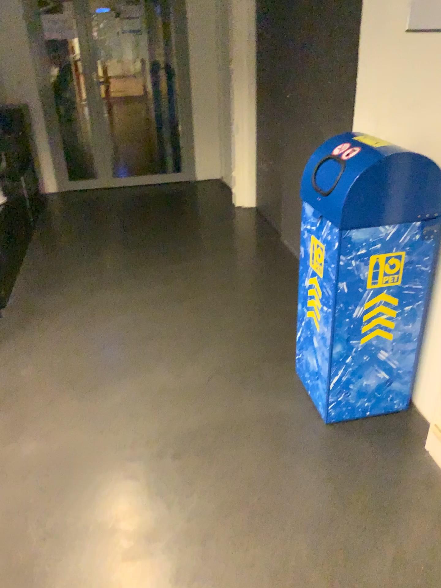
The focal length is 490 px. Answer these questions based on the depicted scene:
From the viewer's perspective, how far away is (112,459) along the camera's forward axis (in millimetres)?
1871

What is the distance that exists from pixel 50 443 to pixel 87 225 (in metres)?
2.67

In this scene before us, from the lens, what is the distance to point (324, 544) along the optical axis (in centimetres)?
153

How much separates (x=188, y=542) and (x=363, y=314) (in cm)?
97

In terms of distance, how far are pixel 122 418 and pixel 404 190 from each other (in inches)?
56.2

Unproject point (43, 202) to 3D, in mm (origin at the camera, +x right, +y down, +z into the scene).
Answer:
(-1759, -855, 4883)

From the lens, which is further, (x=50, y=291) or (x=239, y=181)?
(x=239, y=181)

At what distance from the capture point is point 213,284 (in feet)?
10.4

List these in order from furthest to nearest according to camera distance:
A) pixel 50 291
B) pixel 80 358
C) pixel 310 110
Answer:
pixel 50 291 > pixel 310 110 > pixel 80 358

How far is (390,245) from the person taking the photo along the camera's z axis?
5.47 feet

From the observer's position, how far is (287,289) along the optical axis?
3.05 m

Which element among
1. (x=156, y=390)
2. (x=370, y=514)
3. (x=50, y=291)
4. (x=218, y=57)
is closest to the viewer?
(x=370, y=514)

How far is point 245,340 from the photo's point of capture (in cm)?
259

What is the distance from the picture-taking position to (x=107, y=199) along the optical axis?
4.97 metres

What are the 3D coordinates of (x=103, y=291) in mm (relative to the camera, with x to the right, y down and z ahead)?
(-747, 26, 3141)

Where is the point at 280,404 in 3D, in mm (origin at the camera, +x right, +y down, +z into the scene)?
(265, 509, 2131)

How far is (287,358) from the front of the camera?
245 centimetres

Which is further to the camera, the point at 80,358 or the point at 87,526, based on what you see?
the point at 80,358

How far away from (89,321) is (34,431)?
0.89m

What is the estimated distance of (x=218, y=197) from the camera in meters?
4.88

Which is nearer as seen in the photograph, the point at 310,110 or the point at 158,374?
the point at 158,374

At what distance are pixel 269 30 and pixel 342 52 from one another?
128cm

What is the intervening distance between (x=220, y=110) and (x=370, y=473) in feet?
12.6
